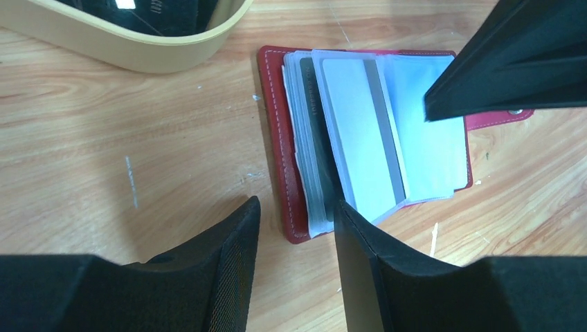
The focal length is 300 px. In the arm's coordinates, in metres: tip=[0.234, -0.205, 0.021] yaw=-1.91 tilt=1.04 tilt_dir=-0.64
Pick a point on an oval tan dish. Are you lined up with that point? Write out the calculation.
Oval tan dish: at (46, 20)
Spot straight below the gripper: (292, 205)
Offset right in the image ≈ -0.098 m
Offset up in the image ≈ 0.056 m
Image right, in the arm's axes = (cos(yaw), sin(yaw)) = (cos(-1.91), sin(-1.91)) = (-0.333, -0.943)
Image up, in the arm's axes = (-sin(yaw), cos(yaw)) = (0.943, -0.333)
Move = offset right · image right + offset up · image up = -0.098 · (-0.333, -0.943) + 0.056 · (0.943, -0.333) = (0.085, 0.074) m
Goal = tip + move = (0.234, -0.205) + (0.085, 0.074) = (0.319, -0.131) m
Distance to move = √(0.085² + 0.074²) = 0.113 m
Lined up (within 0.02 m)? 0.113 ≥ 0.02, so no
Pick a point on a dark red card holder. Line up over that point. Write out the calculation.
Dark red card holder: at (270, 57)
Spot straight below the gripper: (292, 205)
Offset right in the image ≈ -0.015 m
Offset up in the image ≈ 0.076 m
Image right, in the arm's axes = (cos(yaw), sin(yaw)) = (cos(-1.91), sin(-1.91)) = (-0.333, -0.943)
Image up, in the arm's axes = (-sin(yaw), cos(yaw)) = (0.943, -0.333)
Move = offset right · image right + offset up · image up = -0.015 · (-0.333, -0.943) + 0.076 · (0.943, -0.333) = (0.077, -0.011) m
Goal = tip + move = (0.234, -0.205) + (0.077, -0.011) = (0.311, -0.216) m
Distance to move = √(0.077² + (-0.011)²) = 0.078 m
Already lined up (within 0.02 m)? 0.078 ≥ 0.02, so no
